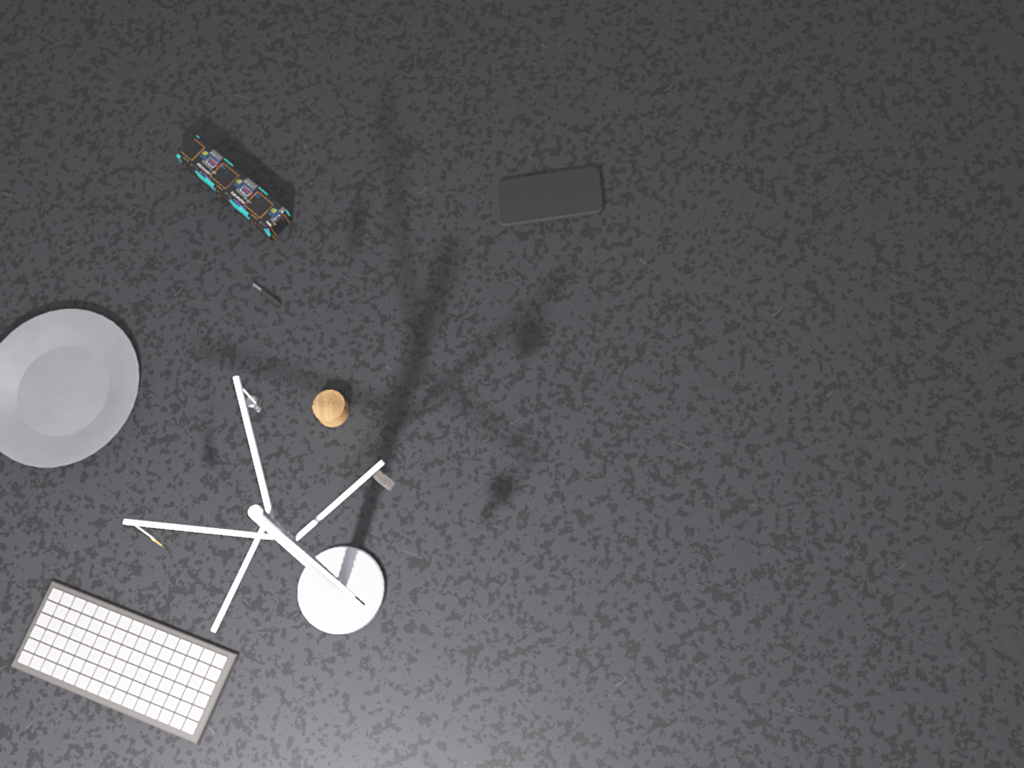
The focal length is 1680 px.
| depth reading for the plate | 249 centimetres |
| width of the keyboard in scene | 13 centimetres |
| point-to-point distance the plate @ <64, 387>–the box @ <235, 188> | 39 centimetres |
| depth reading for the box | 252 centimetres |
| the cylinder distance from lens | 238 centimetres |
